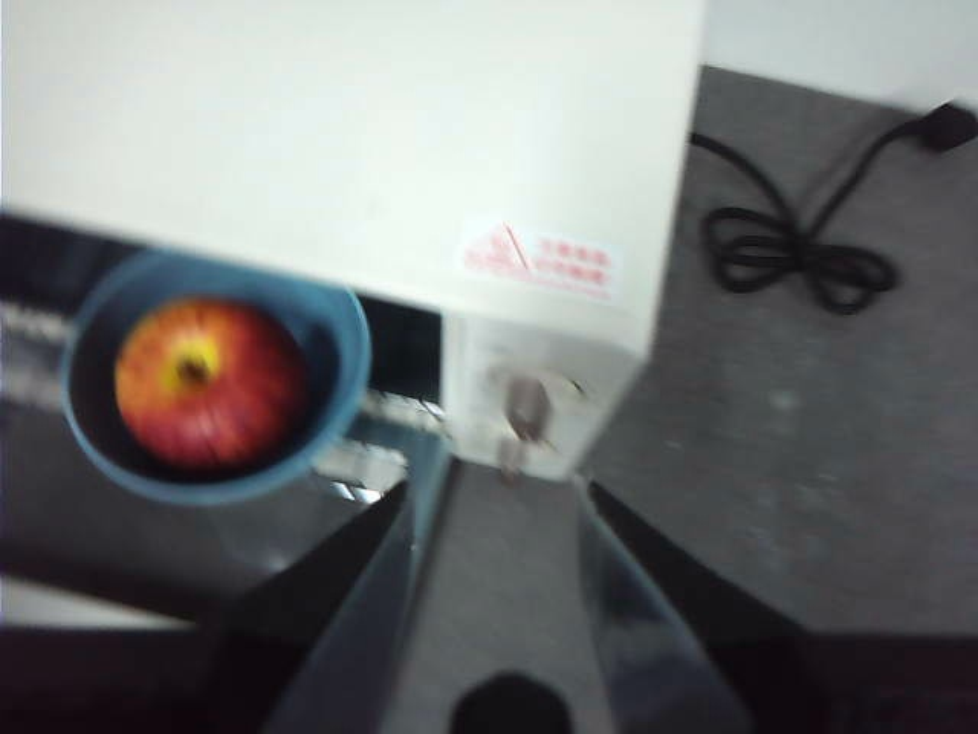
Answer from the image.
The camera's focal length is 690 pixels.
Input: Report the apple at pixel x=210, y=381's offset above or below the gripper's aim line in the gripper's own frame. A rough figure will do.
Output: 31 mm down.
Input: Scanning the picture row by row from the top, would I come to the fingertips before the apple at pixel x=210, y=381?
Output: No.
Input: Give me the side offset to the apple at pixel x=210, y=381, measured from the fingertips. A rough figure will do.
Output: 113 mm left.
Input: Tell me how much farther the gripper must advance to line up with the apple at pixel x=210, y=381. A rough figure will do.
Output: About 134 mm.
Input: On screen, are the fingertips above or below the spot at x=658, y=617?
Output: Above.
